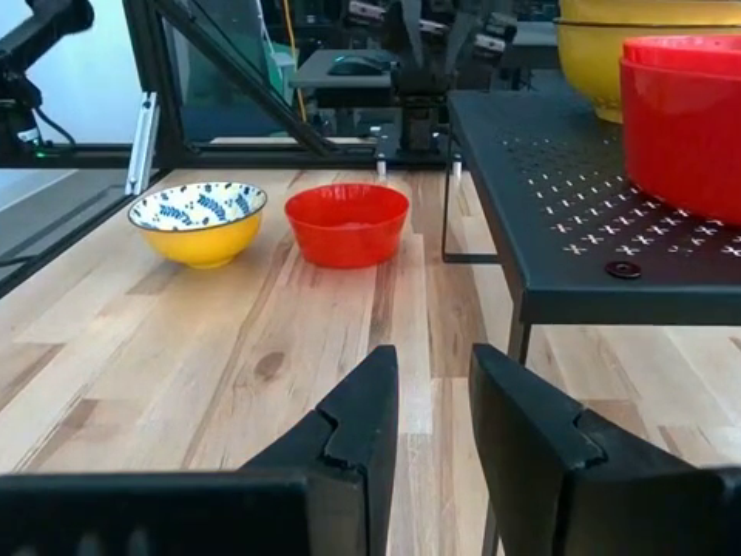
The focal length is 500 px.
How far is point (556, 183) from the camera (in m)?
0.205
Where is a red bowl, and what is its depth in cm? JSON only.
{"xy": [345, 215], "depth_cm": 53.6}
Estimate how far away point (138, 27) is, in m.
0.660
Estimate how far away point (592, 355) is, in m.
0.350
